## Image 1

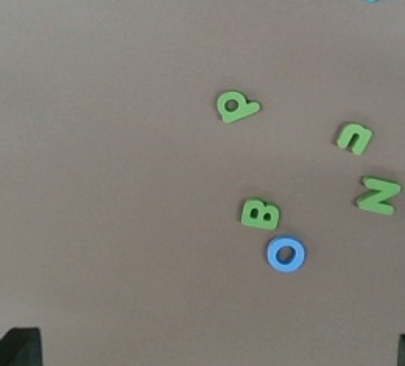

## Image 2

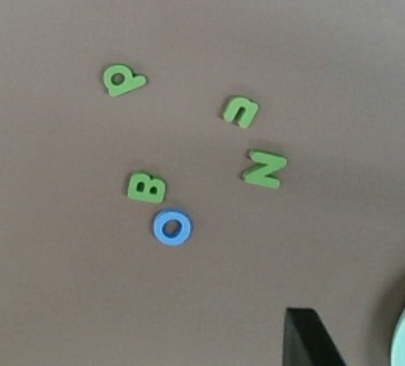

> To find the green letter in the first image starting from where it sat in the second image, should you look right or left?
right
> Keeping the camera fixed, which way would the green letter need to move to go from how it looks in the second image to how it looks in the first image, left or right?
right
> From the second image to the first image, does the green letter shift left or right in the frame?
right
